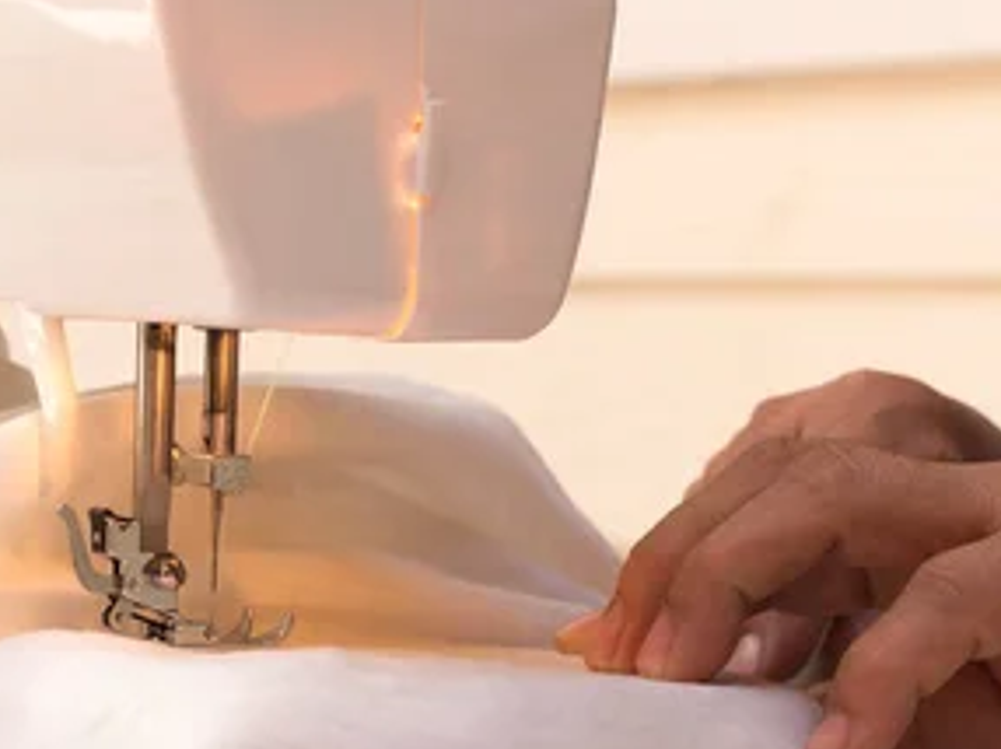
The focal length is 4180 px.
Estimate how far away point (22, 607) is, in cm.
69.9
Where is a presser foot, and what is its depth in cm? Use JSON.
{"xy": [152, 589], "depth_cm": 70.8}
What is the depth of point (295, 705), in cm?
61.9
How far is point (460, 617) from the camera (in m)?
0.735
